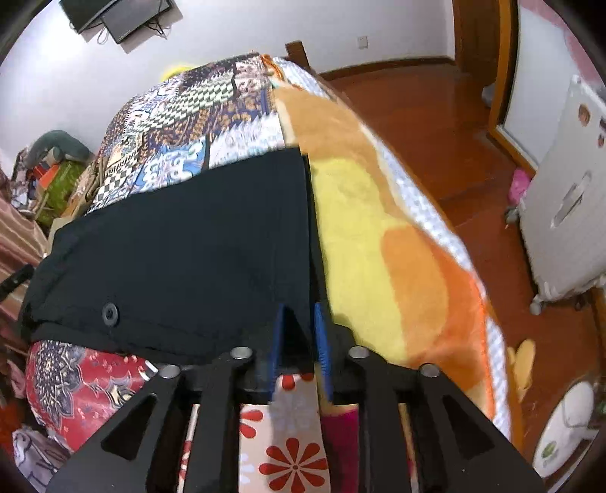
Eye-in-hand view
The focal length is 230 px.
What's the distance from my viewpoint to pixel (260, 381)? ~66mm
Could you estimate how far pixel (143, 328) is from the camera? ~129mm
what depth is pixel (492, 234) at ~605mm
